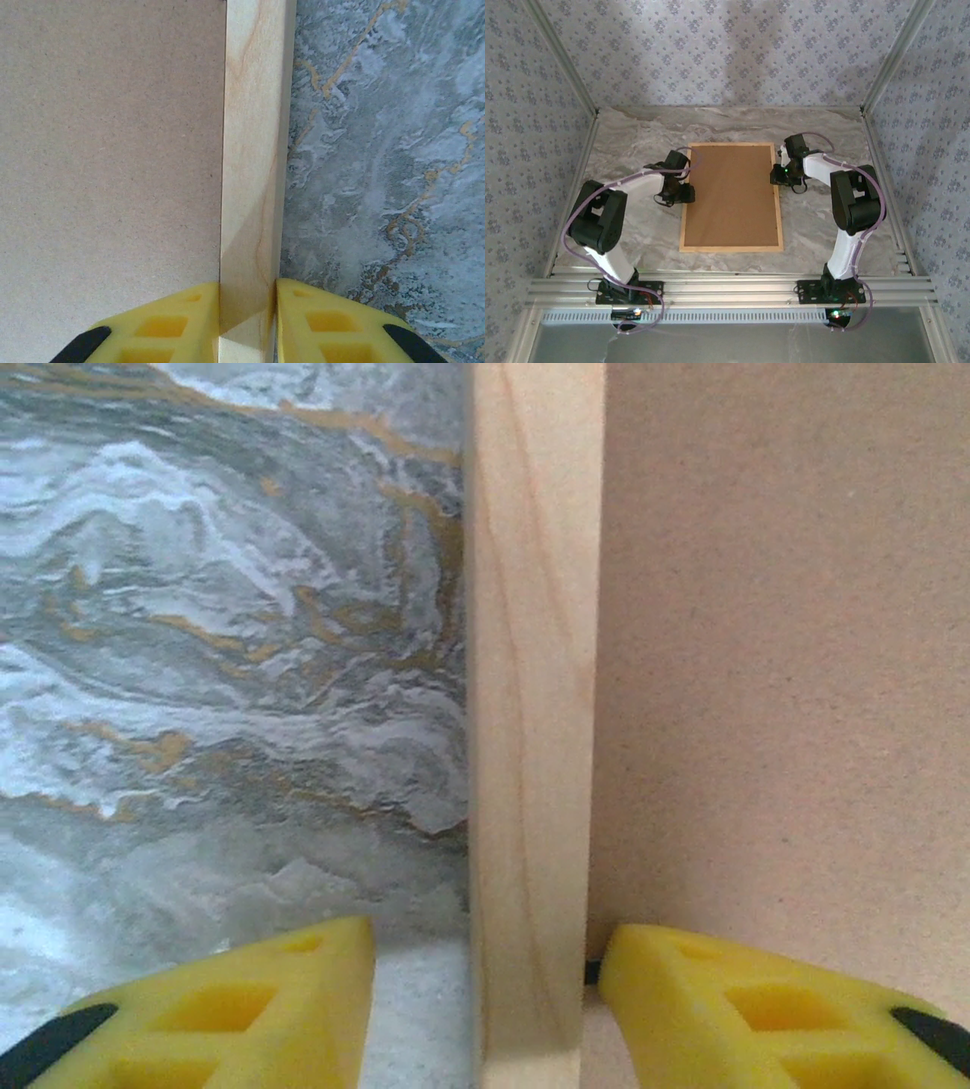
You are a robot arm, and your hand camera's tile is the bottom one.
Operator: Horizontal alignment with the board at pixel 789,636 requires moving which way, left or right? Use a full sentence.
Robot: From the hand's current position, the board at pixel 789,636 is to the right.
